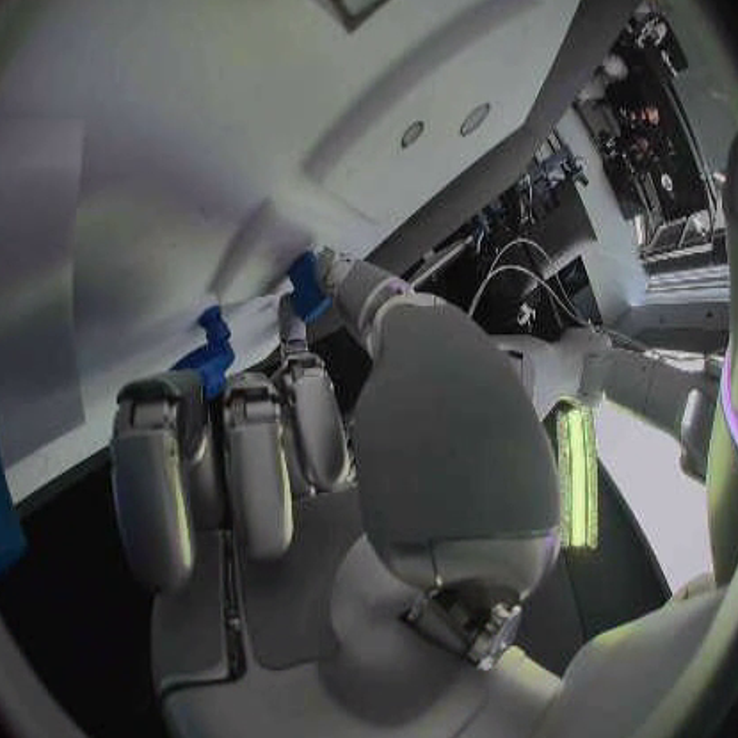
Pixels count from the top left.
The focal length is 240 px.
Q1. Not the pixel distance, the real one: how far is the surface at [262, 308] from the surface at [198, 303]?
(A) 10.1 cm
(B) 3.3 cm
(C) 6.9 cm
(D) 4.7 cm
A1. C

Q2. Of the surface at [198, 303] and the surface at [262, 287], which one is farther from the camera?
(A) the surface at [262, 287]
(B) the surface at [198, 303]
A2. A

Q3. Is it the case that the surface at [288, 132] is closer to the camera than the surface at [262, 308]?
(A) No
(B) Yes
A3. B

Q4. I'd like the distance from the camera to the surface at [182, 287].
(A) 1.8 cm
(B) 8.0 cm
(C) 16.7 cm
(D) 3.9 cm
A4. B

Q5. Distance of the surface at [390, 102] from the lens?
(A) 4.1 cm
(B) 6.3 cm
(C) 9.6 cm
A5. B

